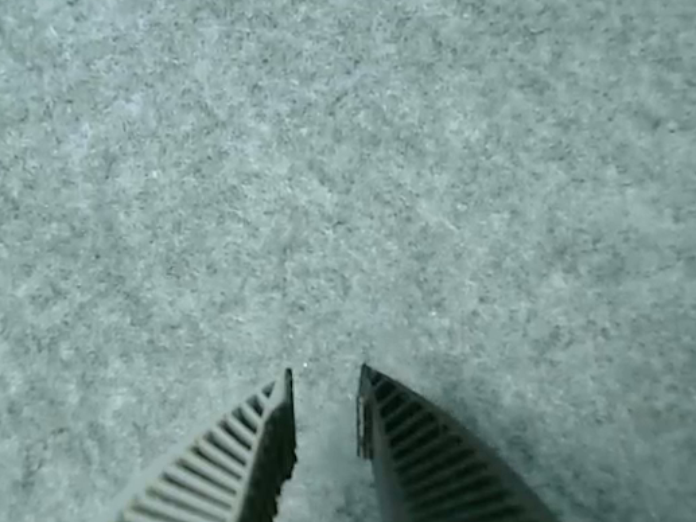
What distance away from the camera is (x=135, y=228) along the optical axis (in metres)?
0.184

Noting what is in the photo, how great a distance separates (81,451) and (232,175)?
89 millimetres

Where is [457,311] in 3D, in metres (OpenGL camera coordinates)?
(0.030, -0.014, -0.170)

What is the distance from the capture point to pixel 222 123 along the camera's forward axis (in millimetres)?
190

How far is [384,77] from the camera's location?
0.190 m

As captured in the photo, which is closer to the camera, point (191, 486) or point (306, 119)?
point (191, 486)

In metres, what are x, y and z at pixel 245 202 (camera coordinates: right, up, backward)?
(-0.031, 0.018, -0.183)

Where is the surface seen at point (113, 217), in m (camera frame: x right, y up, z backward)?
(-0.071, 0.013, -0.185)

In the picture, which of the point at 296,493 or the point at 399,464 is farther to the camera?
the point at 296,493

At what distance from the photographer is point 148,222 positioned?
7.24 inches

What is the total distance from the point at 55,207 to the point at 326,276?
0.086 meters

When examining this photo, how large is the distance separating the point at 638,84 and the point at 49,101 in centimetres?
18.2

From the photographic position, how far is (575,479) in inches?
6.20

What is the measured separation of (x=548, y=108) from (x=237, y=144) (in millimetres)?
94

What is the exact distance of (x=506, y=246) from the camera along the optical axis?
0.571 ft

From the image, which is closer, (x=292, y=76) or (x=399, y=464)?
(x=399, y=464)

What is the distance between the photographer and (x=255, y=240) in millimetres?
180

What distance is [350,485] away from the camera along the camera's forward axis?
0.528ft

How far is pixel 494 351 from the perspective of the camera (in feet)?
0.547

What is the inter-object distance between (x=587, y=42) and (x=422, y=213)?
74 millimetres

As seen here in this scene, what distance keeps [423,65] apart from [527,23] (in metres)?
0.034
